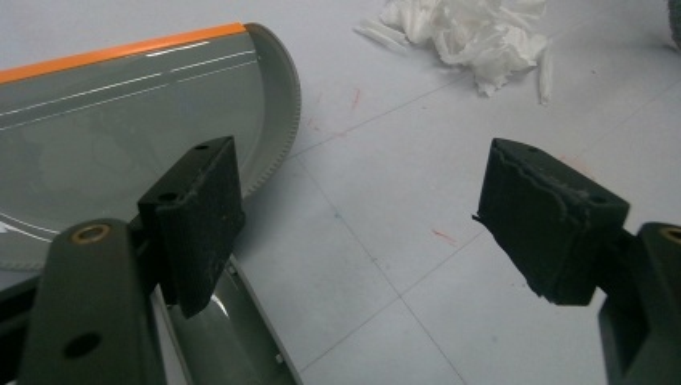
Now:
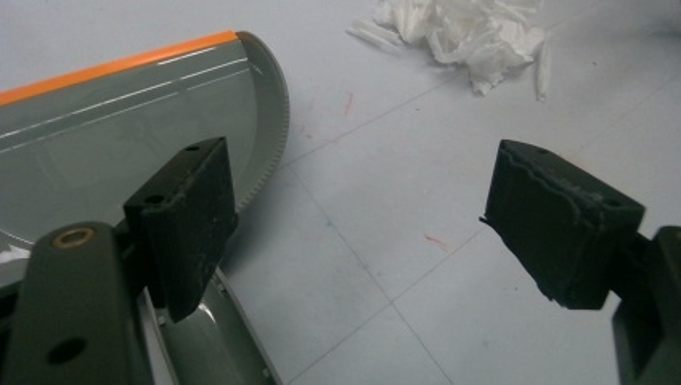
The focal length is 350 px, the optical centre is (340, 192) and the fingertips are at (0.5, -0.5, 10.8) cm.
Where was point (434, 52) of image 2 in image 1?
[440, 53]
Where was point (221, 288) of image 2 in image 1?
[232, 271]
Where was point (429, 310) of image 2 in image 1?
[438, 304]
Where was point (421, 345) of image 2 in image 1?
[430, 340]
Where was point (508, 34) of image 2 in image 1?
[512, 39]
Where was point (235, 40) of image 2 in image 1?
[242, 32]
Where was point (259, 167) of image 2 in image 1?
[267, 157]
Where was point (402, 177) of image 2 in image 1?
[409, 172]
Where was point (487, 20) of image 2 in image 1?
[493, 23]
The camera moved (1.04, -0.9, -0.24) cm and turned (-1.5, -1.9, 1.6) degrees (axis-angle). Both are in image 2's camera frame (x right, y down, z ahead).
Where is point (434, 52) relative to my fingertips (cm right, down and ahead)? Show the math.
Match in image 1: (440, 53)
Lens distortion: small
Corrected for the turn = (440, 53) rotated by (1.5, 1.9, -1.6) degrees = (450, 38)
Parallax in x = 450 - 434 = 16 px
Pixels from centre = 450 - 340 = 110 px
Depth = (focal length * move right - pixels from centre * move ahead) / parallax = (350 * 1.04 - 110 * (-0.24)) / 16 = (364 - (-26.4)) / 16 = 390.4 / 16 = 24.4 cm
Right of the camera = (x - centre x) * depth / focal length = (434 - 340) * 24.4 / 350 = 6.6 cm
Down from the camera = (y - centre y) * depth / focal length = (52 - 192) * 24.4 / 350 = -9.8 cm
Offset = (right, down, depth) - fingertips = (6.6, -9.8, 24.4) - (0.5, -0.5, 10.8) = (6.1, -9.3, 13.6) cm
Between the fingers? no
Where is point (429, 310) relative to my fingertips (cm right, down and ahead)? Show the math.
Match in image 1: (438, 304)
Lens distortion: small
Corrected for the turn = (438, 304) rotated by (1.5, 1.9, -1.6) degrees = (453, 292)
Parallax in x = 453 - 429 = 24 px
Pixels from centre = 453 - 340 = 113 px
Depth = (focal length * move right - pixels from centre * move ahead) / parallax = (350 * 1.04 - 113 * (-0.24)) / 24 = (364 - (-27.12)) / 24 = 391.12 / 24 = 16.3 cm
Right of the camera = (x - centre x) * depth / focal length = (429 - 340) * 16.3 / 350 = 4.1 cm
Down from the camera = (y - centre y) * depth / focal length = (310 - 192) * 16.3 / 350 = 5.5 cm
Offset = (right, down, depth) - fingertips = (4.1, 5.5, 16.3) - (0.5, -0.5, 10.8) = (3.6, 6.0, 5.5) cm
Between the fingers? no
